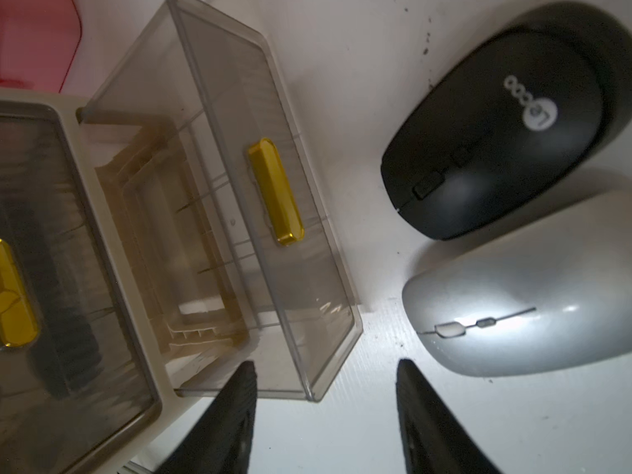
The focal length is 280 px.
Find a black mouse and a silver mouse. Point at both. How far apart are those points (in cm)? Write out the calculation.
Black mouse: pixel (539, 97), depth ≈ 9.4 cm
Silver mouse: pixel (595, 282), depth ≈ 10.4 cm
Offset across the image ≈ 6.6 cm
Depth offset = 10.4 − 9.4 = 1.0 cm
Straight-line distance = √(offset across the image² + depth offset²) = √(6.6² + 1.0²) = 6.7 cm
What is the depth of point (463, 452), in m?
0.062
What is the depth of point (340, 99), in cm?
16.0
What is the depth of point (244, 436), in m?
0.086
